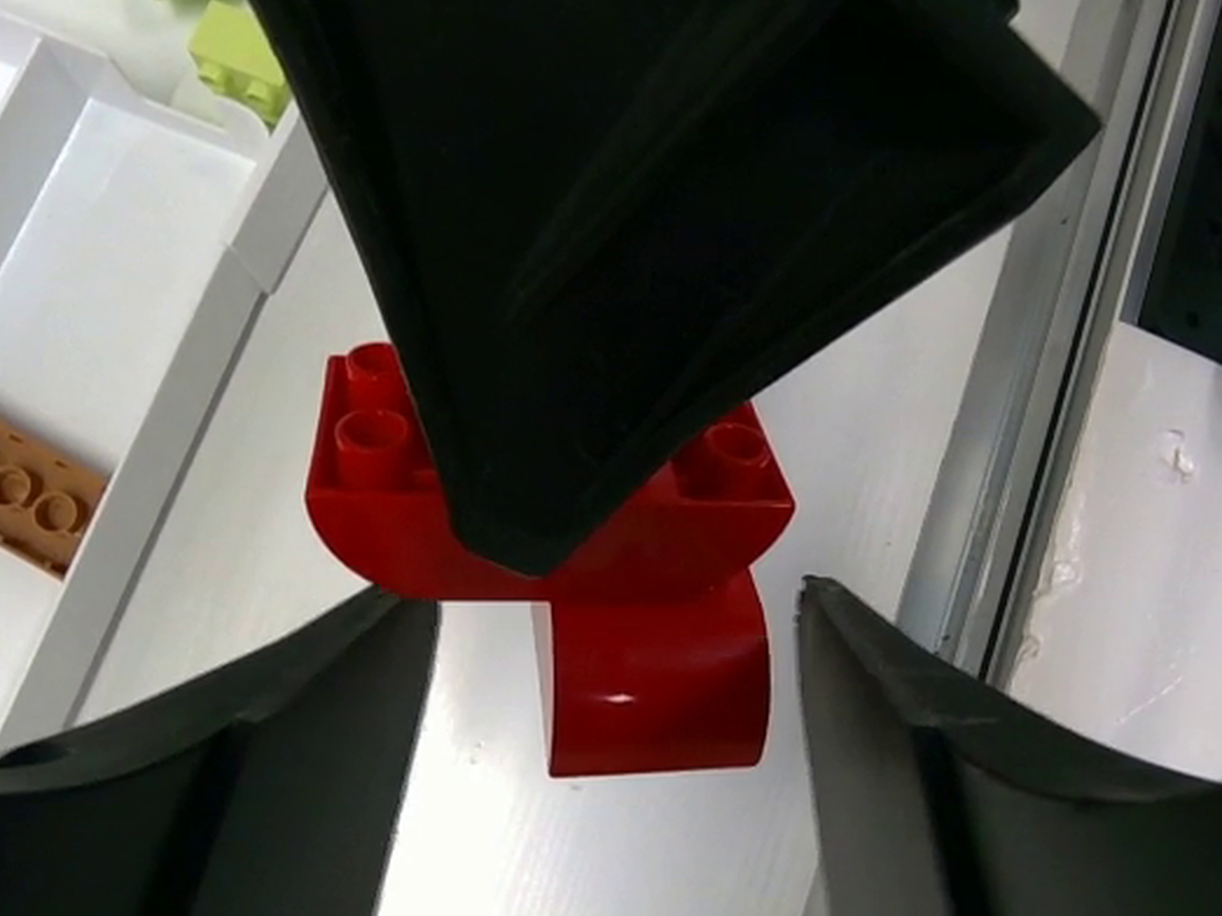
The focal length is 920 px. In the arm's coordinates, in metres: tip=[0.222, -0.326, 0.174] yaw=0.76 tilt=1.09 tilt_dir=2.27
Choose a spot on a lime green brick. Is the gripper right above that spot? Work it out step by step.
Lime green brick: pixel (234, 59)
Where the gripper would land: (605, 597)
Error right in the image: about -0.111 m
Error up in the image: about 0.175 m
Image right, in the arm's axes = (cos(yaw), sin(yaw)) = (cos(0.76), sin(0.76)) = (0.725, 0.689)
Image up, in the arm's axes = (-sin(yaw), cos(yaw)) = (-0.689, 0.725)
Move = error right * image right + error up * image up = -0.111 * (0.725, 0.689) + 0.175 * (-0.689, 0.725) = (-0.201, 0.050) m
New position = tip + move = (0.222, -0.326) + (-0.201, 0.050) = (0.021, -0.276) m
Length of the move = sqrt((-0.201)^2 + 0.050^2) = 0.207 m
Lined up (within 0.02 m)? 0.207 >= 0.02, so no
